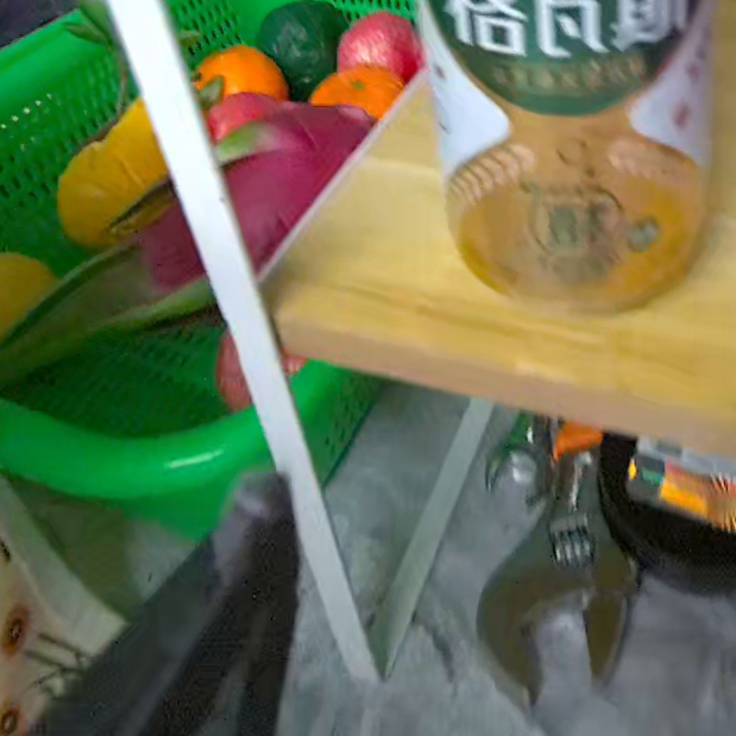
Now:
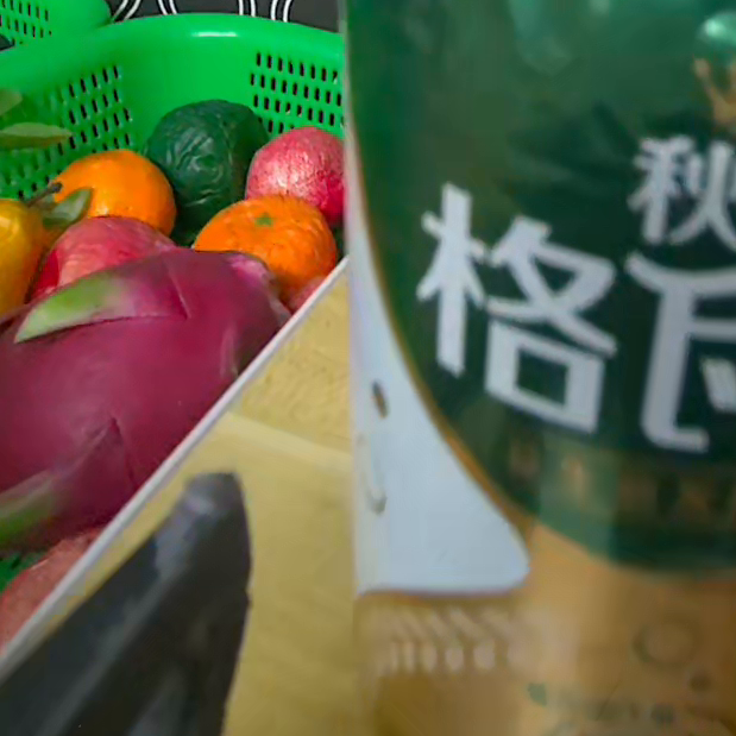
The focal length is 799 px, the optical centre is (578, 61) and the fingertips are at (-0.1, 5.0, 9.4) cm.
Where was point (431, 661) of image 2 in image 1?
[480, 190]
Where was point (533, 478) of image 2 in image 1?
[505, 82]
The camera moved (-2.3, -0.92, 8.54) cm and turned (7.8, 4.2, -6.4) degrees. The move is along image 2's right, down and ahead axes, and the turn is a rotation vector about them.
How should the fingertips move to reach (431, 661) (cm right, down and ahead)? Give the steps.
Same point in image 1: (480, 190)
Lens distortion: small
Without the rotation = (480, 190) rotated by (-7.8, -4.2, 6.4) degrees = (395, 291)
Disparity in y = 291 − 661 = -370 px
Pixels from centre = 291 − 61 = 230 px
Depth = (focal length × move down − pixels from centre × move ahead) / disparity = (799 × (-0.92) − 230 × 8.54) / (-370) = (-735.08 − 1964.2) / (-370) = -2699.28 / (-370) = 7.3 cm
Right of the camera ≈ -1.3 cm
Down from the camera ≈ 5.1 cm
Offset = (right, down, depth) − fingertips = (-1.3, 5.1, 7.3) − (-0.1, 5.0, 9.4) = (-1.2, 0.1, -2.1) cm
Would closing now pinch that exact spot? yes
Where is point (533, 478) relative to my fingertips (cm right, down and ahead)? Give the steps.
Same point in image 1: (505, 82)
Lens distortion: small
Without the rotation = (505, 82) rotated by (-7.8, -4.2, 6.4) degrees = (436, 181)
Disparity in y = 181 − 478 = -297 px
Pixels from centre = 181 − 61 = 120 px
Depth = (focal length × move down − pixels from centre × move ahead) / disparity = (799 × (-0.92) − 120 × 8.54) / (-297) = (-735.08 − 1024.8) / (-297) = -1759.88 / (-297) = 5.9 cm
Right of the camera ≈ -0.3 cm
Down from the camera ≈ 2.9 cm
Offset = (right, down, depth) − fingertips = (-0.3, 2.9, 5.9) − (-0.1, 5.0, 9.4) = (-0.2, -2.1, -3.5) cm
Would closing now pinch that exact spot? no
